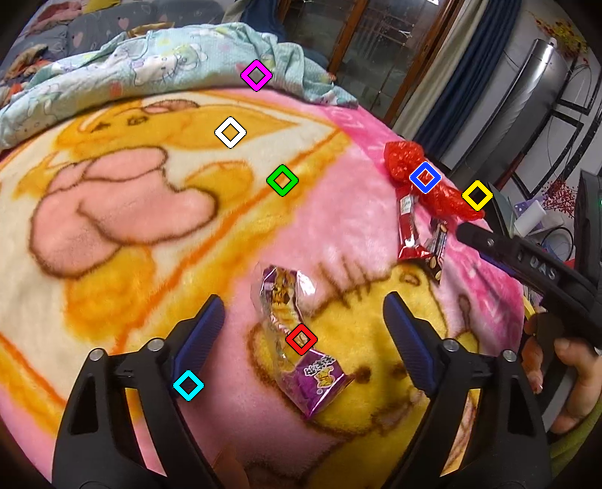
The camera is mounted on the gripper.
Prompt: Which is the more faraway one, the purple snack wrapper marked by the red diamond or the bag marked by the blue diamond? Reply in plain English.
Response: The bag is farther.

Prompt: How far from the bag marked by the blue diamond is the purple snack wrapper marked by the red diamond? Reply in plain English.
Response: Roughly 22.3 cm in a straight line.

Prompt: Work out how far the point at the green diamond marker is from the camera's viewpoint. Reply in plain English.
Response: About 19.7 cm.

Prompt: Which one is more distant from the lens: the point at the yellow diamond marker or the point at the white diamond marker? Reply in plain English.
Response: That would be the point at the yellow diamond marker.

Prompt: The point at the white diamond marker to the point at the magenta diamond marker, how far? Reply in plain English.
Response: About 19.1 cm, straight-line.

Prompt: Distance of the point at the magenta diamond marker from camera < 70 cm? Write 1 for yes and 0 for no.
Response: 1

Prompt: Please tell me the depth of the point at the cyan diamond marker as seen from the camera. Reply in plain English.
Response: 6.5 cm, roughly.

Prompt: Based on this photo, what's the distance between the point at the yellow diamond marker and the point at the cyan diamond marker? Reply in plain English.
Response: They're about 157.9 cm apart.

